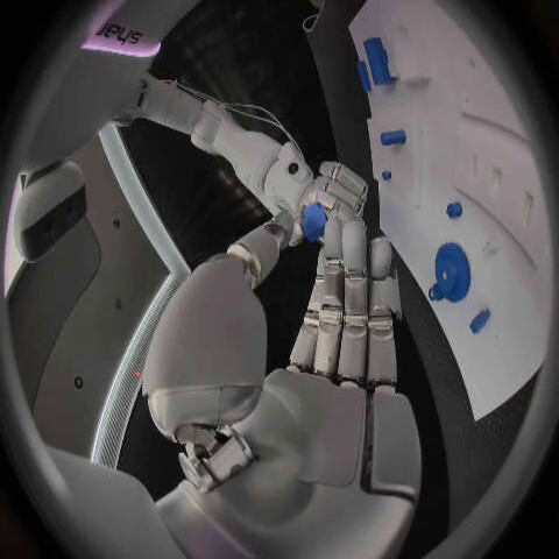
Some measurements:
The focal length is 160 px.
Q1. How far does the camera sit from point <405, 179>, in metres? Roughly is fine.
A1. 0.18 metres.

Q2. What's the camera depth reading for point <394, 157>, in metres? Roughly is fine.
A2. 0.18 metres.

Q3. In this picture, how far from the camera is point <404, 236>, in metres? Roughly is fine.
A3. 0.24 metres.

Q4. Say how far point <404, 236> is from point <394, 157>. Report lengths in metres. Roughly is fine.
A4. 0.12 metres.

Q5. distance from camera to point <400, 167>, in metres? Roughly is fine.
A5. 0.18 metres.

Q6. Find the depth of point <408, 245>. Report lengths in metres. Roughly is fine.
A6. 0.23 metres.

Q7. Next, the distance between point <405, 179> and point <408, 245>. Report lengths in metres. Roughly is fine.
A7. 0.10 metres.

